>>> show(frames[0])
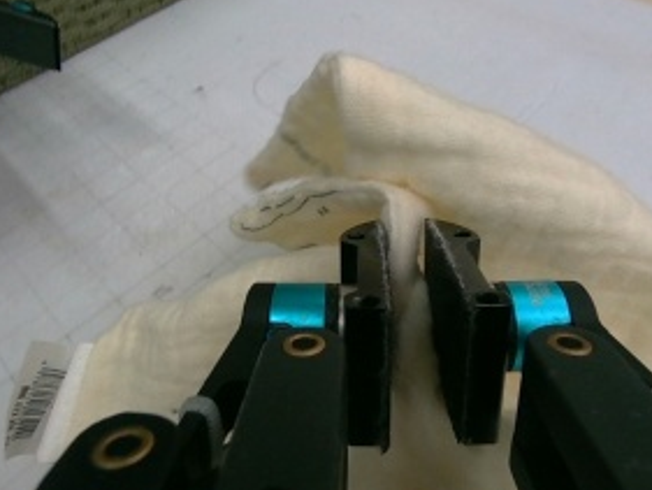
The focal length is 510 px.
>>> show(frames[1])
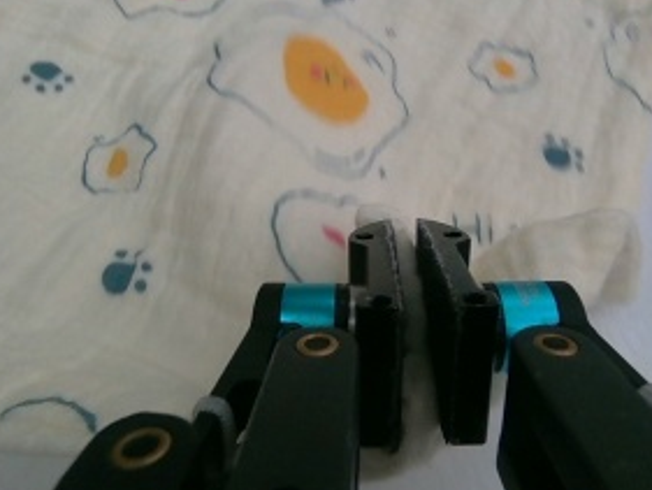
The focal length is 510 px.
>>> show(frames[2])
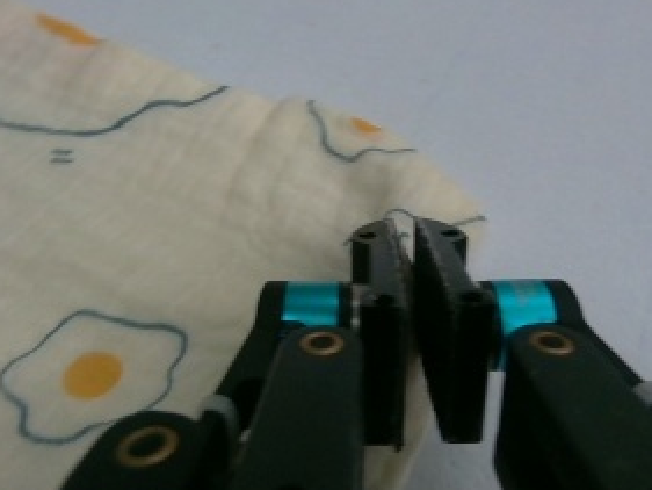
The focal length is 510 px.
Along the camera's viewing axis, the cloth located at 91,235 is 11.4 cm out.
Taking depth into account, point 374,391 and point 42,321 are 6.9 cm apart.
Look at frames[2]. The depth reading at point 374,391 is 7.9 cm.
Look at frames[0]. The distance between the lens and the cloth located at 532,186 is 16.0 cm.
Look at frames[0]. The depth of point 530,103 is 26.9 cm.
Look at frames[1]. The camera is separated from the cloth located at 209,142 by 17.7 cm.
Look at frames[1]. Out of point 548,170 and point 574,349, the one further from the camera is point 548,170.
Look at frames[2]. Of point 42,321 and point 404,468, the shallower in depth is point 404,468.
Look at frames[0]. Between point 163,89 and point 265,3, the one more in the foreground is point 163,89.
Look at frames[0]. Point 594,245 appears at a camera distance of 15.8 cm.
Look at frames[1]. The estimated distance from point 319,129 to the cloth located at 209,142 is 3.9 cm.
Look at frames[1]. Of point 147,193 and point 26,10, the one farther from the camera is point 26,10.
